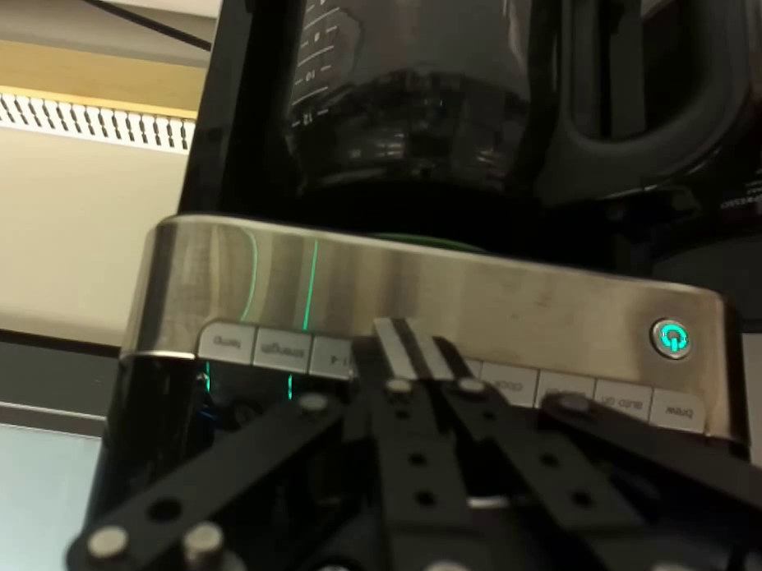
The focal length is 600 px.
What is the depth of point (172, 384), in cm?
17.7
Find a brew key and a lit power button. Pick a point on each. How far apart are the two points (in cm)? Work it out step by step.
Brew key: pixel (677, 409), depth ≈ 17.2 cm
Lit power button: pixel (673, 338), depth ≈ 18.0 cm
Gap across the image ≈ 2.0 cm
Depth gap = 18.0 − 17.2 = 0.8 cm
Distance = √(gap across the image² + depth gap²) = √(2.0² + 0.8²) = 2.2 cm
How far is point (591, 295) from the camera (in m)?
0.18
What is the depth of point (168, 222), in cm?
20.1
